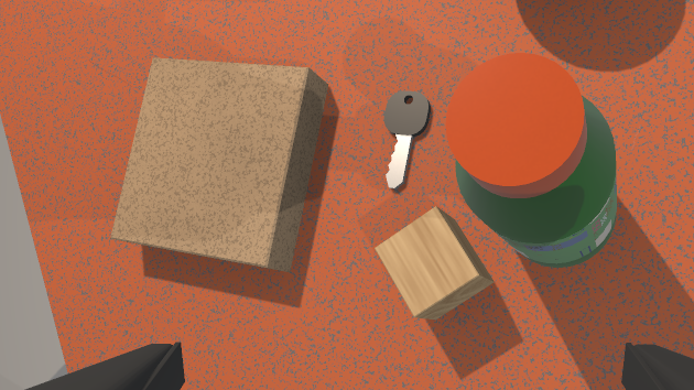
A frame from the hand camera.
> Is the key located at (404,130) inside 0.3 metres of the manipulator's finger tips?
Yes
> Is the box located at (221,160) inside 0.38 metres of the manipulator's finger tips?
Yes
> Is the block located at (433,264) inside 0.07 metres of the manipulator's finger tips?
No
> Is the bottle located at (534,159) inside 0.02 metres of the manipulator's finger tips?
No
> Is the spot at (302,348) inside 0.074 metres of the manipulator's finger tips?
No
